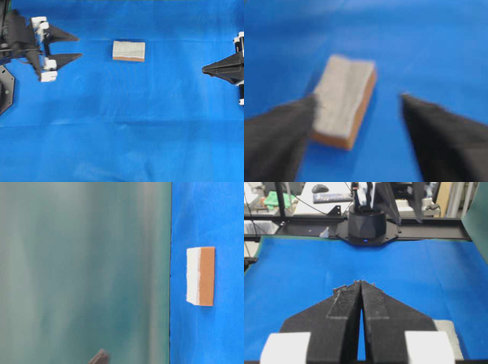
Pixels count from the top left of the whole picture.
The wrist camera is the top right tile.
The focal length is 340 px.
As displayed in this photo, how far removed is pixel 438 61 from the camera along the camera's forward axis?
441 mm

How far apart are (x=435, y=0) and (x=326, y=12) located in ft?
0.551

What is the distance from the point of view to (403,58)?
0.446 meters

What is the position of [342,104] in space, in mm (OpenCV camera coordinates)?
(-24, 14, 347)

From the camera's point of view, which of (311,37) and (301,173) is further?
(311,37)

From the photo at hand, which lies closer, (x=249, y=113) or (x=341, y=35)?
(x=249, y=113)

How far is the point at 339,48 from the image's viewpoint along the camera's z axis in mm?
462

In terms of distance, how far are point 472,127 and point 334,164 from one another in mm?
252

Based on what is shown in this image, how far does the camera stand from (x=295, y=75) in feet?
1.406

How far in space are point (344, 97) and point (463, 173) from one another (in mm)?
265

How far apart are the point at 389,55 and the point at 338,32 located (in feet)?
0.280

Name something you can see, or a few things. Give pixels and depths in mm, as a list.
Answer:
- sponge [344,101]: 350 mm

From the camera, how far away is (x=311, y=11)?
1.691ft

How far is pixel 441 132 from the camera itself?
0.109 m

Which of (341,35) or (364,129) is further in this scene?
(341,35)

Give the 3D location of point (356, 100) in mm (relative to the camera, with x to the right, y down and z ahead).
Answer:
(-10, 10, 350)

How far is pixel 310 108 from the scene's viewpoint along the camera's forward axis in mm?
157

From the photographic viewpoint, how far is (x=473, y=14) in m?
0.503
